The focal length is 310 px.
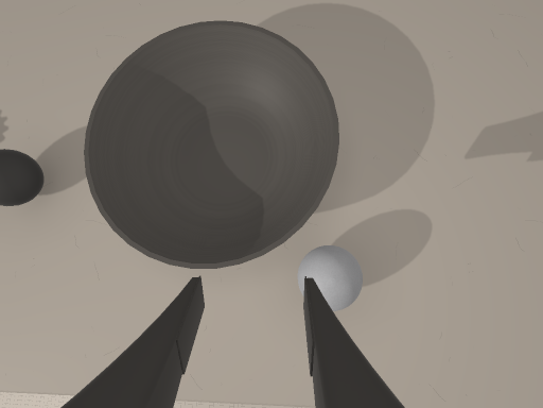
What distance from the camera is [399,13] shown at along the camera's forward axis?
240 mm

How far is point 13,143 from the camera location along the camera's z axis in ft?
0.819

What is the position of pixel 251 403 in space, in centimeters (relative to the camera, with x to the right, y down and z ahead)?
(-1.3, 13.1, 20.4)

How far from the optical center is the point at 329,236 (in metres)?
0.217

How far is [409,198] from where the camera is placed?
216 mm

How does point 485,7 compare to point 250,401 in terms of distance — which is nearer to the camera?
point 250,401

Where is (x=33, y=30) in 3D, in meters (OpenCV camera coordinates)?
(-0.205, -0.149, 0.266)

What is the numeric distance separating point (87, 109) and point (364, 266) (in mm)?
245

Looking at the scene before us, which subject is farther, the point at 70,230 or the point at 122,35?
the point at 122,35

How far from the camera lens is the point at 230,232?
0.207 metres

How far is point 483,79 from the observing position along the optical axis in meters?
0.226

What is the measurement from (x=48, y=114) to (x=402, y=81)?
28.0cm

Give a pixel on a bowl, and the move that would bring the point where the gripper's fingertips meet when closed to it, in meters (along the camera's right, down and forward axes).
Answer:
[211, 145], offset (-0.038, -0.078, 0.109)

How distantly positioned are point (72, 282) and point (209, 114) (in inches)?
6.27

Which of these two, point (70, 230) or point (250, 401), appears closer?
point (250, 401)

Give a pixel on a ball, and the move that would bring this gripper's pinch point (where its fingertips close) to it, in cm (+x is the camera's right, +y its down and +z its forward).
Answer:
[332,275], offset (4.1, 0.6, 5.2)

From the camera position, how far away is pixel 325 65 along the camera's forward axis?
0.782 feet

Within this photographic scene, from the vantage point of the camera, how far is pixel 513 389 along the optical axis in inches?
7.56

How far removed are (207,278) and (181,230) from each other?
4.0 cm
